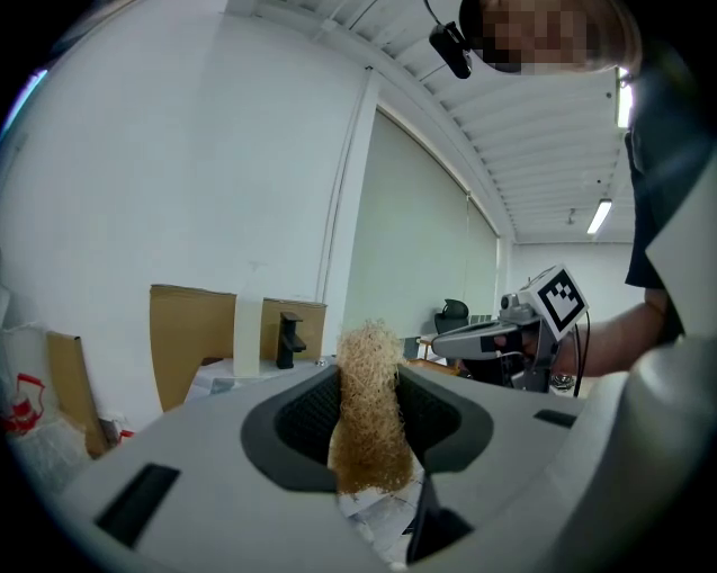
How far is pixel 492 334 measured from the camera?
15.3 cm

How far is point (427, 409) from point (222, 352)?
2.033 ft

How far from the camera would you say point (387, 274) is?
1.132 meters

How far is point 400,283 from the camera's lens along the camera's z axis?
1.208 metres

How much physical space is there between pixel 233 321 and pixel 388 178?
1.292m

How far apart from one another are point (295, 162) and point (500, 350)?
0.839 meters

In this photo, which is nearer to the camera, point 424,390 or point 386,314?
point 424,390

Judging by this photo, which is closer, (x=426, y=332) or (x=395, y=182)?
(x=395, y=182)

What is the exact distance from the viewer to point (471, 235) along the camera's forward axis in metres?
2.047

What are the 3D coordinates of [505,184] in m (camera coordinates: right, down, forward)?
(2.401, -1.673, 1.963)

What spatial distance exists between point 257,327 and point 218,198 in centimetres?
45.8

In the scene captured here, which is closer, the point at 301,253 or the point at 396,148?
the point at 301,253

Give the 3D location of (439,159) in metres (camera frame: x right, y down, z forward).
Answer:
(0.912, -1.445, 1.533)

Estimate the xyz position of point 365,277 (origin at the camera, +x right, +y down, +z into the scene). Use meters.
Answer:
(0.041, -0.055, 1.026)

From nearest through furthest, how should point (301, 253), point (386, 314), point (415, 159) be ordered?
point (301, 253)
point (386, 314)
point (415, 159)

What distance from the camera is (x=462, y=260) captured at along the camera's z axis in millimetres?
1848

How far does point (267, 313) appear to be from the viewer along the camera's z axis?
536 millimetres

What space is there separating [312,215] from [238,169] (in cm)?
33.6

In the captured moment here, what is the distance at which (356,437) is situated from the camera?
9.2cm

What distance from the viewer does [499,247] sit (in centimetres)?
308.0

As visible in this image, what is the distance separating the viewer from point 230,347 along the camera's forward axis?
0.461m

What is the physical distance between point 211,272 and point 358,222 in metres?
0.792

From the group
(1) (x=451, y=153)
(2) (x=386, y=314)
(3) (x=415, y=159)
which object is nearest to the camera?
(2) (x=386, y=314)
